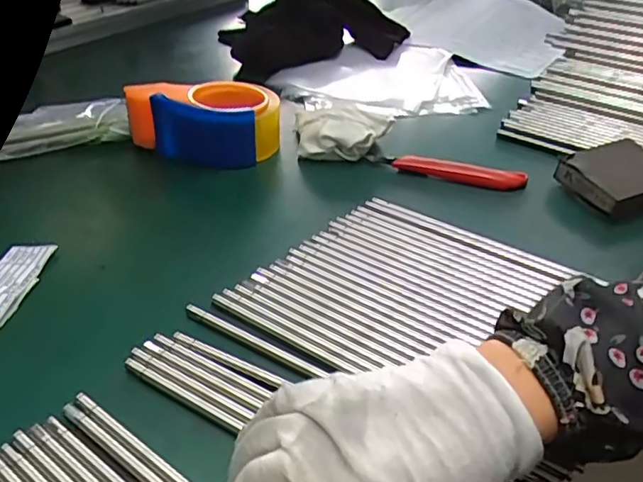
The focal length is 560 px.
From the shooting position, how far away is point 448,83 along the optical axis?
27.51 inches

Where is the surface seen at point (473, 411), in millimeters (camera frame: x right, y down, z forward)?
(65, 73, 240)

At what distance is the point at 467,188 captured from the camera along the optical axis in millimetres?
515

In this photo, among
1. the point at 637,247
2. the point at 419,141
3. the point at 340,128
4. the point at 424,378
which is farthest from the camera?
the point at 419,141

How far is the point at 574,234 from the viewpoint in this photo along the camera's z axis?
468 millimetres

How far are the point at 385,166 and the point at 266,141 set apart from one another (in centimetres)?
11.8

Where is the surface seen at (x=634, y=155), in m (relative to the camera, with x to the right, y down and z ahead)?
(0.273, -0.075, 0.489)

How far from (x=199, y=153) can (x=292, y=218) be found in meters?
0.140

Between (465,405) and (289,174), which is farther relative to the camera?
(289,174)

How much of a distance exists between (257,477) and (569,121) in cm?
52.1

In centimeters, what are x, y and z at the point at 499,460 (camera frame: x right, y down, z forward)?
(7.4, 9.2, 23.4)

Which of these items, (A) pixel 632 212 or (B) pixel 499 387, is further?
(A) pixel 632 212

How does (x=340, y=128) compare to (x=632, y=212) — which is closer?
(x=632, y=212)

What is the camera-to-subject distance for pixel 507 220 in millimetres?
499

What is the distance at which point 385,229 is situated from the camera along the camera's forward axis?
45.8 centimetres

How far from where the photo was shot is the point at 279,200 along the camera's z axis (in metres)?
0.493

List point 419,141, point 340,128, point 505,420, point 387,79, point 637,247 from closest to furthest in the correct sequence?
point 505,420
point 637,247
point 340,128
point 419,141
point 387,79

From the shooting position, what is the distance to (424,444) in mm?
232

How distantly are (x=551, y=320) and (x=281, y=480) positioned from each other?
0.449 feet

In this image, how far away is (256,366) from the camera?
13.76 inches

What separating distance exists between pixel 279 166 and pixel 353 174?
0.240 ft

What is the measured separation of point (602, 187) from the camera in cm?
46.9

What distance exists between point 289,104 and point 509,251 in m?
0.324
